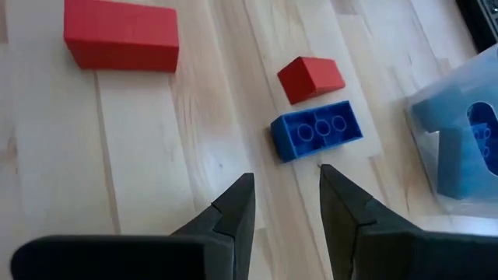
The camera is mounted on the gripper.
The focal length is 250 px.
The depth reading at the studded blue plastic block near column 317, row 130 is 18 cm.
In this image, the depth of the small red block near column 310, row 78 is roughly 19 cm.
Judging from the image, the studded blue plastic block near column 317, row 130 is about 7 cm long.
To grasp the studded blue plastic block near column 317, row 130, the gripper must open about 3 cm.
